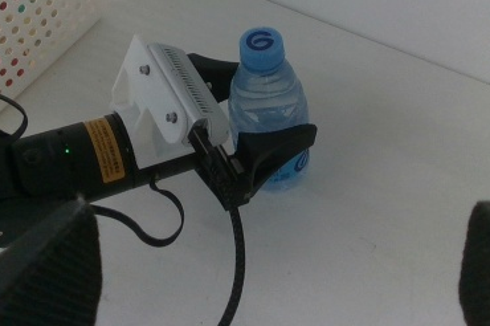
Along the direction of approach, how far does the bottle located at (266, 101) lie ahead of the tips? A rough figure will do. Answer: 31 cm in the pointing direction.
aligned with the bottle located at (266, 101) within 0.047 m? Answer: nope
